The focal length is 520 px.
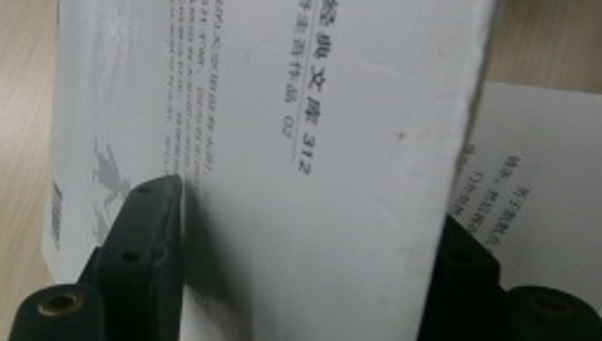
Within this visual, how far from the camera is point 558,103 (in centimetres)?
14.1

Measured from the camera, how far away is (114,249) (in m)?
0.076

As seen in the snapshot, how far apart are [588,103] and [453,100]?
0.094 metres

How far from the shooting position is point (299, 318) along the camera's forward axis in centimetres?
7.5

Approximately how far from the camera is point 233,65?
8.8cm

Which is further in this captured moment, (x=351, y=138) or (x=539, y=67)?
(x=539, y=67)

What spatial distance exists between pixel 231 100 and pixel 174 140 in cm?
3.0

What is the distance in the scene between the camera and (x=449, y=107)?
58 millimetres

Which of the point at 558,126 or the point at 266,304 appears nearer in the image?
the point at 266,304

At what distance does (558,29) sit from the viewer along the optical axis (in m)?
0.215

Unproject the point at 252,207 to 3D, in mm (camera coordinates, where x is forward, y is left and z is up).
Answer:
(84, 8, -6)

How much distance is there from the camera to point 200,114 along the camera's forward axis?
98 mm

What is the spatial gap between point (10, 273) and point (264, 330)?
0.914 feet

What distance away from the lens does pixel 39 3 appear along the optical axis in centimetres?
40.1

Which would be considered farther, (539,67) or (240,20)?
(539,67)

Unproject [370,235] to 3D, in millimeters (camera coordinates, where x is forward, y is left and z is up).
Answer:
(65, -8, -8)

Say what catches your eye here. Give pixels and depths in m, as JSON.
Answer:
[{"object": "printed title page", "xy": [574, 185], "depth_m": 0.134}]
